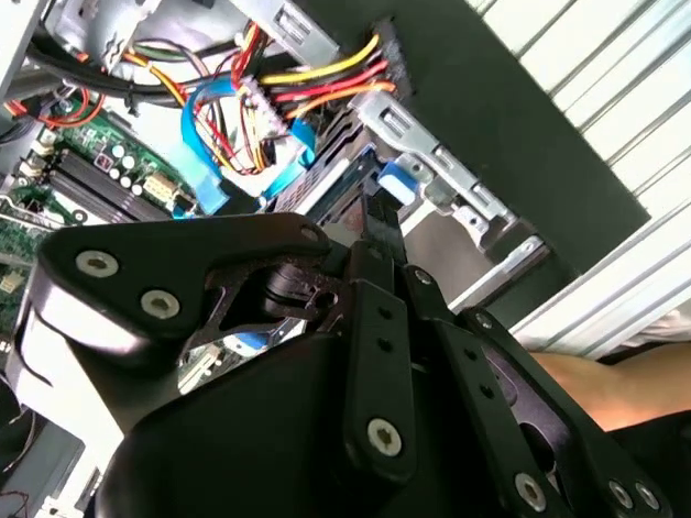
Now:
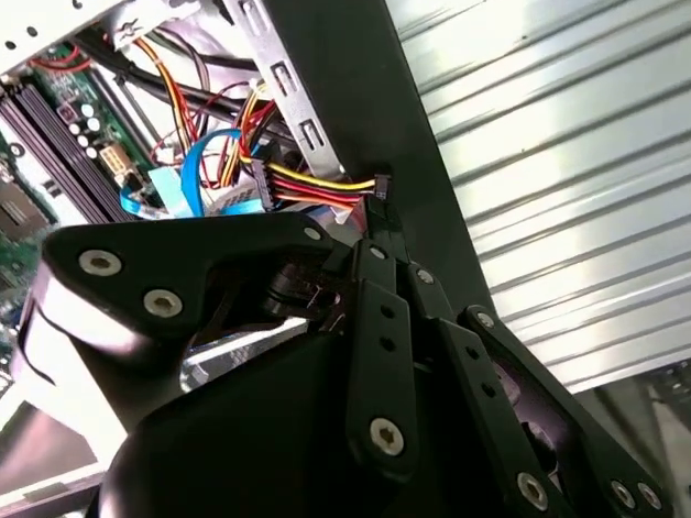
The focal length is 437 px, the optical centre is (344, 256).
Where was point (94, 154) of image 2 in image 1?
[139, 190]
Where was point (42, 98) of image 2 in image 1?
[79, 157]
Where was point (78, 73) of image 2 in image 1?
[97, 119]
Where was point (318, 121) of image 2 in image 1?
[295, 5]
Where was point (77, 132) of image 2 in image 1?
[118, 175]
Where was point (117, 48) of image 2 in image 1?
[110, 71]
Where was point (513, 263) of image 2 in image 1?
[608, 135]
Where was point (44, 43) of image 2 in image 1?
[7, 56]
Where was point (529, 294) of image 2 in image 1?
[643, 163]
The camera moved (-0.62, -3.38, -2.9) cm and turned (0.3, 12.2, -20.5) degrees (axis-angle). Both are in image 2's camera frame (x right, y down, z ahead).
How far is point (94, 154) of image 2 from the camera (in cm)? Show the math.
Match in image 1: (139, 190)
Lens distortion: small
Without the rotation = (139, 190) rotated by (-0.3, -12.2, 20.5) degrees = (56, 90)
Disparity in y = 90 - 154 = -64 px
Pixels from centre = 90 - 256 = -166 px
Depth = (focal length * move down - pixels from centre * move ahead) / disparity = (437 * (-3.38) - (-166) * (-2.9)) / (-64) = (-1477.06 - 481.4) / (-64) = -1958.46 / (-64) = 30.6 cm
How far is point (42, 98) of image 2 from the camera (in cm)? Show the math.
Match in image 1: (79, 157)
Lens distortion: small
Without the rotation = (79, 157) rotated by (-0.3, -12.2, 20.5) degrees = (-2, 25)
Disparity in y = 25 - 98 = -73 px
Pixels from centre = 25 - 256 = -231 px
Depth = (focal length * move down - pixels from centre * move ahead) / disparity = (437 * (-3.38) - (-231) * (-2.9)) / (-73) = (-1477.06 - 669.9) / (-73) = -2146.96 / (-73) = 29.4 cm
